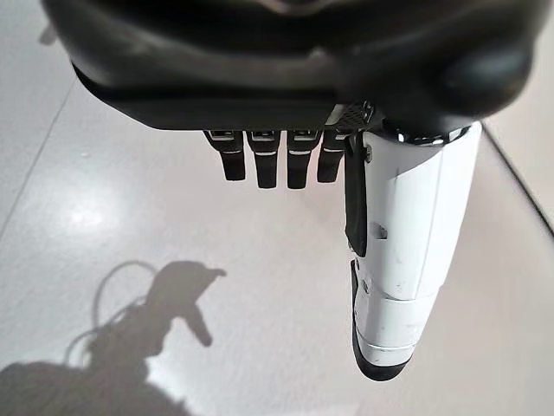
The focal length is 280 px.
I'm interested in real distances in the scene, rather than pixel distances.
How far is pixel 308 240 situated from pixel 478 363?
0.591 metres

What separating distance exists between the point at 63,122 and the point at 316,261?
2.112 feet

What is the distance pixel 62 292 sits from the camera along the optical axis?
0.465 meters

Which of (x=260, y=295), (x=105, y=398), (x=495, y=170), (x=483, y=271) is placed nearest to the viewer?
(x=105, y=398)

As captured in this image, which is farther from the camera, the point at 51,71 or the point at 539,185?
the point at 539,185

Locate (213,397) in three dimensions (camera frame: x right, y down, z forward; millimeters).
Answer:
(-124, 334, 481)

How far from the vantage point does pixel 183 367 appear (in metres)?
0.483

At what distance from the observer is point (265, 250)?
646 millimetres

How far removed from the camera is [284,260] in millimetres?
654

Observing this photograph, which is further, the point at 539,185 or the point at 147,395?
the point at 539,185

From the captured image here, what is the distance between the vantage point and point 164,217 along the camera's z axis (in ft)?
1.939

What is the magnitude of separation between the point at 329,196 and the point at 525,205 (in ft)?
3.473

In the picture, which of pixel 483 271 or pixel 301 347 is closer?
pixel 301 347

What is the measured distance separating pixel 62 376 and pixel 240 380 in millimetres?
276

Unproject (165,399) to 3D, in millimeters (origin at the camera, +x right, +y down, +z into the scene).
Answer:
(-194, 320, 454)

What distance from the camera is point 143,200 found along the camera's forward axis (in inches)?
23.17

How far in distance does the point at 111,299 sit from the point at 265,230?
33.1 cm

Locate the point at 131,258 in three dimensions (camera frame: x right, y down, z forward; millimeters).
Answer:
(-291, 105, 529)

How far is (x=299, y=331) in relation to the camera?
593 millimetres

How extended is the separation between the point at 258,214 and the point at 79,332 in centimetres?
39.8

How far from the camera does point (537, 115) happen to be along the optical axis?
47.05 inches

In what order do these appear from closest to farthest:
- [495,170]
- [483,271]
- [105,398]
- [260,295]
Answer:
[105,398], [260,295], [483,271], [495,170]

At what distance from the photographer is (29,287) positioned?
0.451m
